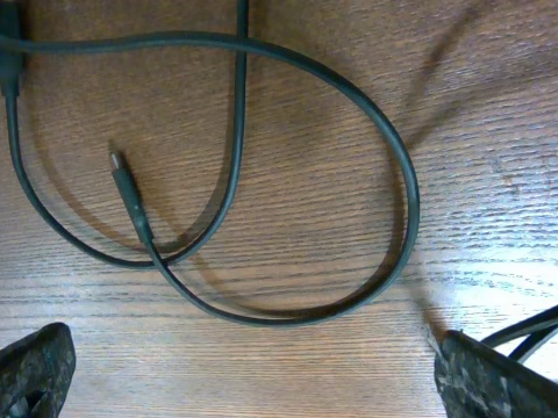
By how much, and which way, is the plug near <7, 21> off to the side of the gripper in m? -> Left: 0.101m.
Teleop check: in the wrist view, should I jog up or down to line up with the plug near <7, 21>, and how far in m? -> Up: 0.077m.
